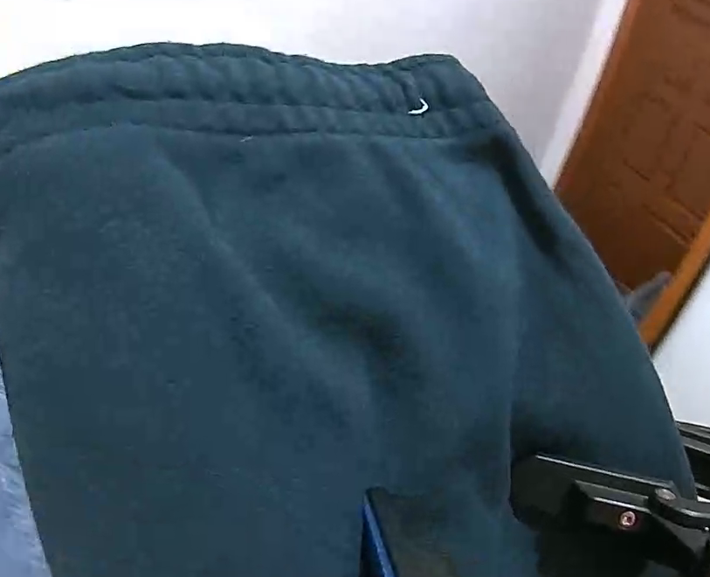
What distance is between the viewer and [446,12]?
1.61m

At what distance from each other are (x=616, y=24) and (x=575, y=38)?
0.25 meters

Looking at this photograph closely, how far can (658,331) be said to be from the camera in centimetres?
136.1

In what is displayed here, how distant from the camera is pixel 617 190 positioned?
207.0 cm

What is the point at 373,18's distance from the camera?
1.50 meters

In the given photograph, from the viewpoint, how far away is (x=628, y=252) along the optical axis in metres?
2.03

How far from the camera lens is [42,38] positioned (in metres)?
1.04

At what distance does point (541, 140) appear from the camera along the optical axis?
2260 mm

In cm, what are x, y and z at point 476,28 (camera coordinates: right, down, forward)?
(45.1, -92.2, 171.4)

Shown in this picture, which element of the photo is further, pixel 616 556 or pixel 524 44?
pixel 524 44

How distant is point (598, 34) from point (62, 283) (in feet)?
8.34

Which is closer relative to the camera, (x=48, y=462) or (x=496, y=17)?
(x=48, y=462)

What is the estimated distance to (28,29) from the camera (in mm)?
1007

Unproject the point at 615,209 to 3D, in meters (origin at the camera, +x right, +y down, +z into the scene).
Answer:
(1.110, -0.364, 2.086)

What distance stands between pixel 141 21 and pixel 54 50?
22.9 cm

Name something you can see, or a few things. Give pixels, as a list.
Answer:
- teal pants (272,294)

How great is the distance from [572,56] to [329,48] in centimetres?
119.0

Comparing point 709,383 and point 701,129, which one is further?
point 701,129
